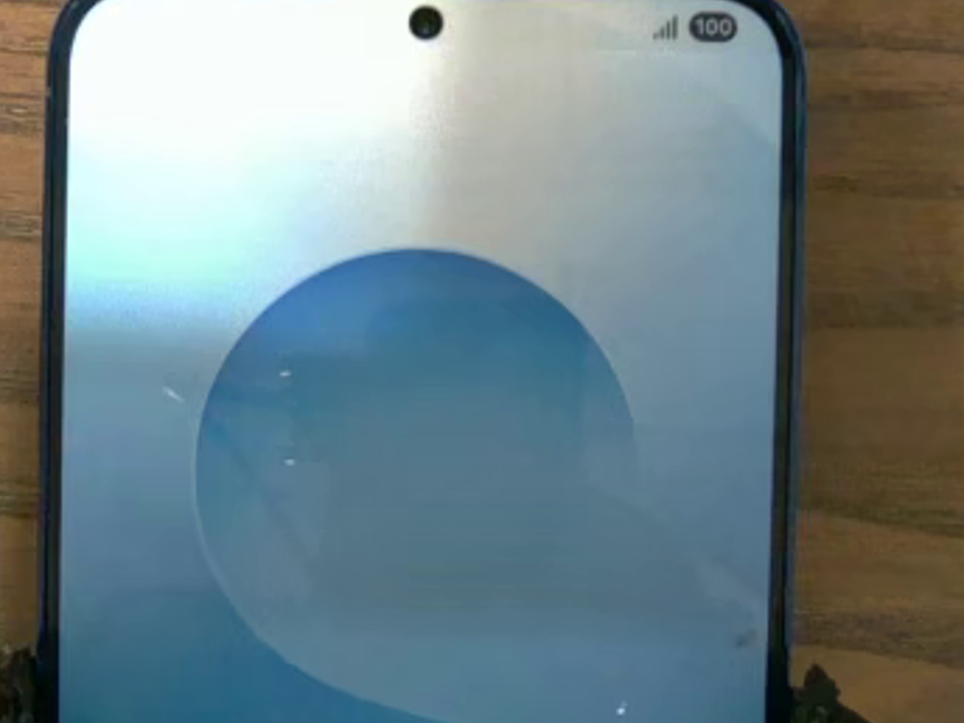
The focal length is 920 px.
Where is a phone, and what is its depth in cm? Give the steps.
Location: (418, 306)
Endpoints: (42, 448), (790, 459)
Span in pixels = √((790 − 42)² + (459 − 448)²) = 748 px
True span ≈ 7.5 cm
Distance from the camera = focal length × true span / span in pixels = 920 × 7.5 / 748 = 9.2 cm
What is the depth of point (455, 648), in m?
0.090
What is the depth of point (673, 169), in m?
0.090
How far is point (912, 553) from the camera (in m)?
0.104
